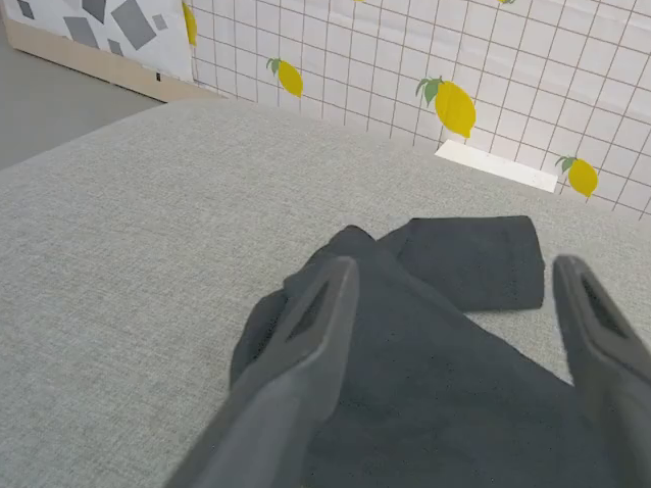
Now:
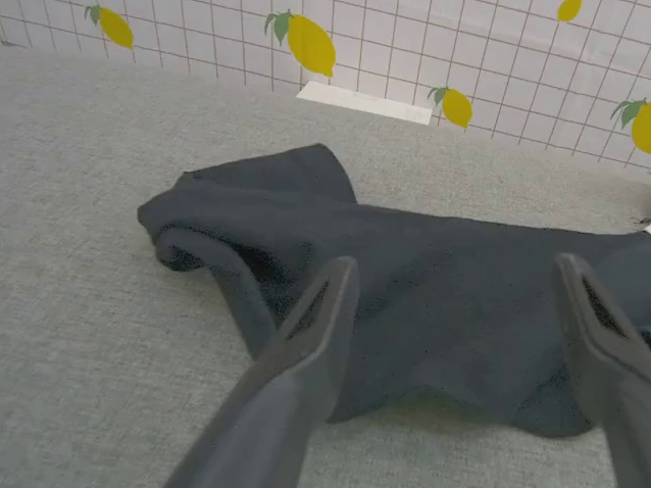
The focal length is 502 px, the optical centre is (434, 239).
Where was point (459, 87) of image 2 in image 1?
[588, 158]
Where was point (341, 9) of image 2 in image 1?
[487, 80]
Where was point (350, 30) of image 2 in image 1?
[493, 98]
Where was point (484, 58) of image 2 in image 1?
[616, 134]
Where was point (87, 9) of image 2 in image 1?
[269, 61]
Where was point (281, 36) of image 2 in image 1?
[429, 98]
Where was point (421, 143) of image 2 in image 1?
[585, 221]
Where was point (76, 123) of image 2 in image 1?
[312, 175]
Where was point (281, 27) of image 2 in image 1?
[431, 90]
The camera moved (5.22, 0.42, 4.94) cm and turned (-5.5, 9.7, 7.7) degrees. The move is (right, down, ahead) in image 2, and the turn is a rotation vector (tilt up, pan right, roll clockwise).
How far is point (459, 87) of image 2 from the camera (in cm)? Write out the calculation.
Same point in image 1: (588, 158)
Lens distortion: small
Without the rotation = (588, 158) rotated by (5.5, -9.7, -7.7) degrees = (486, 97)
Parallax in x = 486 − 459 = 27 px
Pixels from centre = 486 − 434 = 52 px
Depth = (focal length × move right − pixels from centre × move ahead) / parallax = (502 × 5.22 − 52 × 4.94) / 27 = (2620.44 − 256.88) / 27 = 2363.56 / 27 = 87.5 cm
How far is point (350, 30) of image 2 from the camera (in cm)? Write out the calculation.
Same point in image 1: (493, 98)
Lens distortion: small
Without the rotation = (493, 98) rotated by (5.5, -9.7, -7.7) degrees = (385, 44)
Parallax in x = 385 − 350 = 35 px
Pixels from centre = 385 − 434 = -49 px
Depth = (focal length × move right − pixels from centre × move ahead) / parallax = (502 × 5.22 − (-49) × 4.94) / 35 = (2620.44 − (-242.06)) / 35 = 2862.5 / 35 = 81.8 cm
